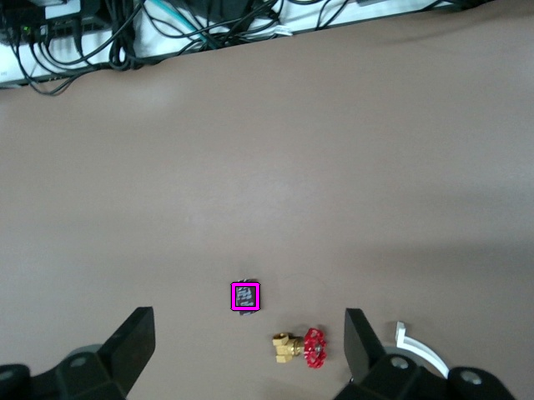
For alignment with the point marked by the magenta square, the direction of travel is left.
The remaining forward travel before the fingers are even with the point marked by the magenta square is 29.7cm.
